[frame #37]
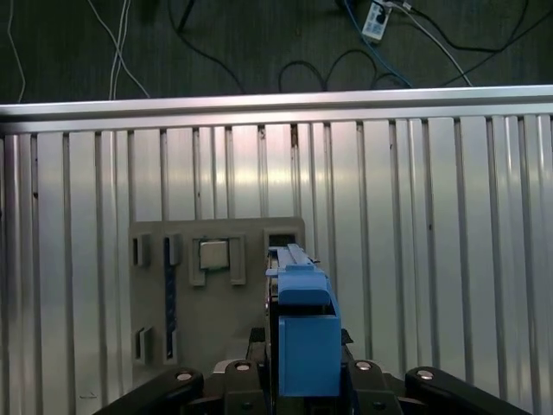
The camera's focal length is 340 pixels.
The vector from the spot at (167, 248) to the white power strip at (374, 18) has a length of 126 cm.
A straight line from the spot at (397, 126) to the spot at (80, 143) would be 39 cm long.
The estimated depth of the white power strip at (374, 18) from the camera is 126 cm.
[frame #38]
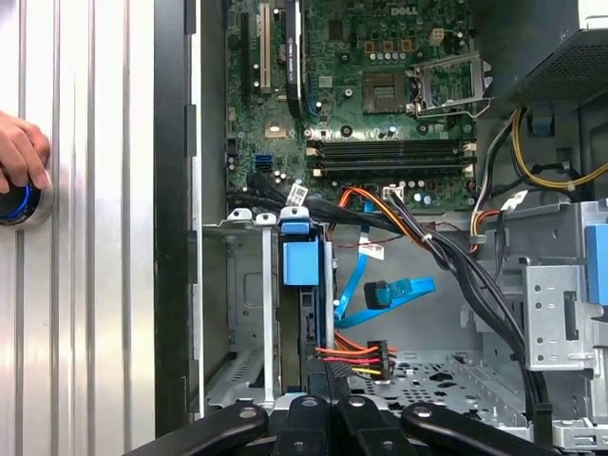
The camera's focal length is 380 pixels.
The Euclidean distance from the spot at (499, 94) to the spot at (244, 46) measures 25 cm.
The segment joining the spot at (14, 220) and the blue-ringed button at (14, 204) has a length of 2 cm.
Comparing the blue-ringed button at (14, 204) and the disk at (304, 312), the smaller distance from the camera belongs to the disk.
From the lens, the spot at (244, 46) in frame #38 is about 38 cm away.
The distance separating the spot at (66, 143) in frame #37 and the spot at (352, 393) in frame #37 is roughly 45 cm.
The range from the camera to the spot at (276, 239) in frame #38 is 24 cm.
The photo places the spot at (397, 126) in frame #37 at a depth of 42 cm.
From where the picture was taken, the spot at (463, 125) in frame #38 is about 37 cm away.
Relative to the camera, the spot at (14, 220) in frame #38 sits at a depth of 38 cm.
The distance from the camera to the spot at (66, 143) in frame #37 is 42 cm.
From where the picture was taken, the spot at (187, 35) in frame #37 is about 127 cm away.
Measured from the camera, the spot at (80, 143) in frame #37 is 42 cm away.
